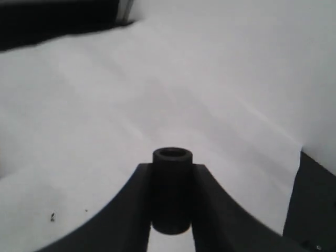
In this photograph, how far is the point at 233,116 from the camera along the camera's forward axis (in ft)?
2.18

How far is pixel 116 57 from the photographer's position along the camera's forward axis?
677mm

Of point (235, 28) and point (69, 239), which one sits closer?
point (69, 239)

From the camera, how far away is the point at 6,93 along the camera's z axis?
45.9cm

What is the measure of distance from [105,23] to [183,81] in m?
0.28

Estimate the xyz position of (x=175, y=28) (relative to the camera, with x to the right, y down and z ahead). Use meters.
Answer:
(0.019, -0.226, 0.679)

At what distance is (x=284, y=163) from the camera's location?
2.055 feet

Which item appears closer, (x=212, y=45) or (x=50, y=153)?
(x=50, y=153)

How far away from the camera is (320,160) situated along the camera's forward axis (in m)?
0.65

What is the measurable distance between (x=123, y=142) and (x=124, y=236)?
0.42 m

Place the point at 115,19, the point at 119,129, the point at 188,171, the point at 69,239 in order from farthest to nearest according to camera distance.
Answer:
1. the point at 115,19
2. the point at 119,129
3. the point at 188,171
4. the point at 69,239

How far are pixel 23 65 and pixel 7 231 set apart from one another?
1.076 feet

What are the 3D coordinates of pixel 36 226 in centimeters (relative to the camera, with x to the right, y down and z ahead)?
(-17.1, 14.6, 34.1)

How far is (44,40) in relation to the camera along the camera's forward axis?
23.94 inches

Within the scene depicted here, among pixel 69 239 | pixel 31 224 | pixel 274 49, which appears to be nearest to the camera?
pixel 69 239

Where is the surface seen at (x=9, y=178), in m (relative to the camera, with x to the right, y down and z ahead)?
(-0.221, 0.088, 0.364)

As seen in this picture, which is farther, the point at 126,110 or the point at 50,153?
the point at 126,110

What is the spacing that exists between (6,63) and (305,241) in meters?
0.66

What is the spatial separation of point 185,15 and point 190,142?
324 mm

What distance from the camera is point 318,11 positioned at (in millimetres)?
529

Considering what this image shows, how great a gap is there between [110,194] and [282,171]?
1.327 feet

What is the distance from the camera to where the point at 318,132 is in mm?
625

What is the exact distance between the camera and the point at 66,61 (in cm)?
58.4
